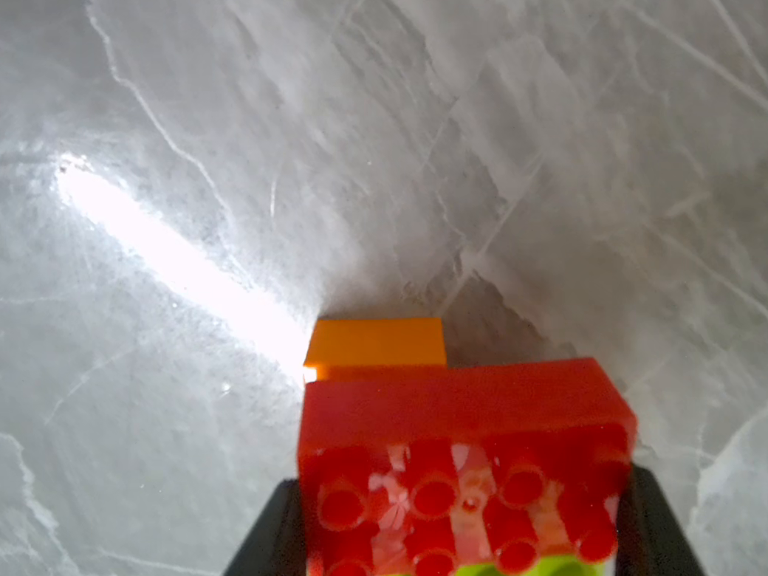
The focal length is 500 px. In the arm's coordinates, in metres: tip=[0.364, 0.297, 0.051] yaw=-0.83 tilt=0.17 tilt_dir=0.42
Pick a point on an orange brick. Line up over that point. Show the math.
Orange brick: pixel (377, 340)
Where the gripper would land: (422, 510)
Error right in the picture ≈ -0.009 m
Error up in the picture ≈ 0.017 m
Picture right, in the arm's axes = (cos(yaw), sin(yaw)) = (cos(-0.83), sin(-0.83)) = (0.675, -0.738)
Picture up, in the arm's axes = (-sin(yaw), cos(yaw)) = (0.738, 0.675)
Move = error right × picture right + error up × picture up = -0.009 × (0.675, -0.738) + 0.017 × (0.738, 0.675) = (0.006, 0.018) m
New position = tip + move = (0.364, 0.297) + (0.006, 0.018) = (0.370, 0.315) m
Length of the move = √(0.006² + 0.018²) = 0.019 m
Lined up to begin with (within 0.02 m)? 0.019 < 0.02, so yes
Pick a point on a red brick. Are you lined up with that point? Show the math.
Red brick: pixel (460, 408)
Where the gripper would land: (422, 510)
Error right in the picture ≈ 0.007 m
Error up in the picture ≈ 0.017 m
Picture right, in the arm's axes = (cos(yaw), sin(yaw)) = (cos(-0.83), sin(-0.83)) = (0.675, -0.738)
Picture up, in the arm's axes = (-sin(yaw), cos(yaw)) = (0.738, 0.675)
Move = error right × picture right + error up × picture up = 0.007 × (0.675, -0.738) + 0.017 × (0.738, 0.675) = (0.017, 0.006) m
New position = tip + move = (0.364, 0.297) + (0.017, 0.006) = (0.381, 0.303) m
Length of the move = √(0.017² + 0.006²) = 0.018 m
Lined up (within 0.02 m)? 0.018 < 0.02, so yes
